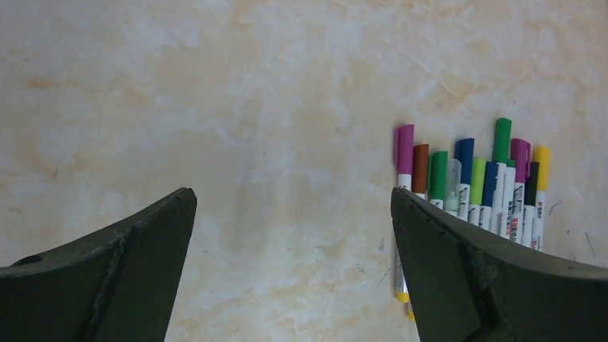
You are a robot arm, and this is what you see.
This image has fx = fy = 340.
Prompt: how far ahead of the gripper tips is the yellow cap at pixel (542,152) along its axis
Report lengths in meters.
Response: 0.123

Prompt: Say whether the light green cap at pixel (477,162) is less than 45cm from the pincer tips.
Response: yep

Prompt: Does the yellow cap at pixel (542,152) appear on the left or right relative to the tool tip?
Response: right

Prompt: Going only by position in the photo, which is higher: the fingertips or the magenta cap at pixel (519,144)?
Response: the magenta cap at pixel (519,144)

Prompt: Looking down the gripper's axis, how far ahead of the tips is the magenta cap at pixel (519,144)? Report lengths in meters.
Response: 0.124

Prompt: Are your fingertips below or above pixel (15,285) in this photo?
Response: above

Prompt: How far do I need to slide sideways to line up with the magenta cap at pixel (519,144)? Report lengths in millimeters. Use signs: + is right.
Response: 207

